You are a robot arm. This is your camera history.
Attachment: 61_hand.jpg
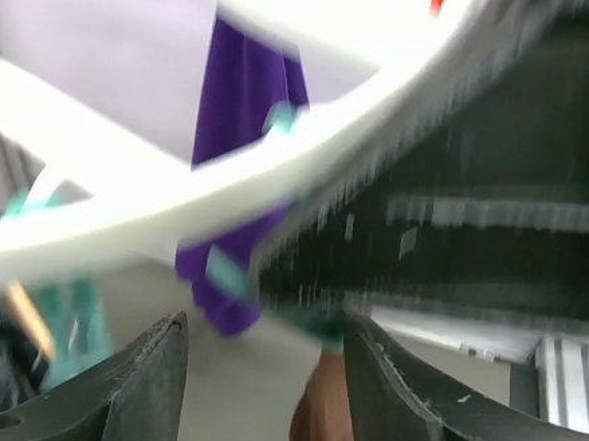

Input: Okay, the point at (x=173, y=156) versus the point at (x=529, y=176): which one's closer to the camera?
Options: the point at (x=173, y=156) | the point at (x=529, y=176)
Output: the point at (x=529, y=176)
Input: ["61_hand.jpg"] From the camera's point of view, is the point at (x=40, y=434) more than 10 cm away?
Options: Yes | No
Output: No
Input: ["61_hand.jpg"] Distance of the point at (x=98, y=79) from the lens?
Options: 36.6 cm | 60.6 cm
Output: 60.6 cm
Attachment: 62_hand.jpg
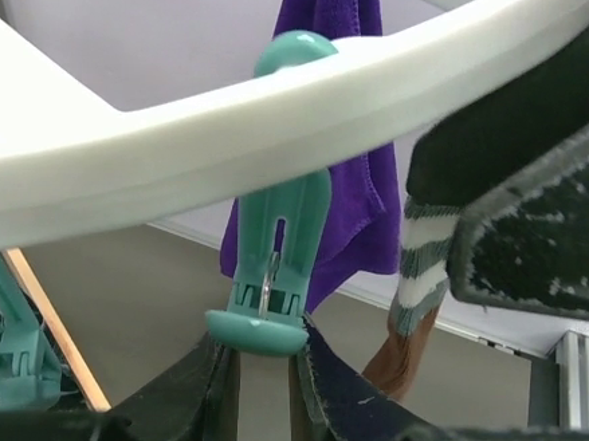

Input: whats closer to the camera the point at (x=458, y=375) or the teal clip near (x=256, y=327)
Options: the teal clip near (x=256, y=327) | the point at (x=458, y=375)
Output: the teal clip near (x=256, y=327)
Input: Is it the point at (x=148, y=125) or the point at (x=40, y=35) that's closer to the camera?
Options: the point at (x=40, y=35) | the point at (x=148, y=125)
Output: the point at (x=148, y=125)
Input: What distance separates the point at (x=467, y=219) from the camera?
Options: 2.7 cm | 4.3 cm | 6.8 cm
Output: 6.8 cm
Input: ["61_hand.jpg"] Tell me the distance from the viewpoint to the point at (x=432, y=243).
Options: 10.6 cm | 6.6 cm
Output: 10.6 cm
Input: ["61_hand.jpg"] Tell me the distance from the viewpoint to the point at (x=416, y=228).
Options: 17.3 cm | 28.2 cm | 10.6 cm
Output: 10.6 cm
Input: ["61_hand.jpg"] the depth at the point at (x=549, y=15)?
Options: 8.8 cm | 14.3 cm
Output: 8.8 cm
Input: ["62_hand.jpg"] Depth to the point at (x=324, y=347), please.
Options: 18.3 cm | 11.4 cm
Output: 11.4 cm
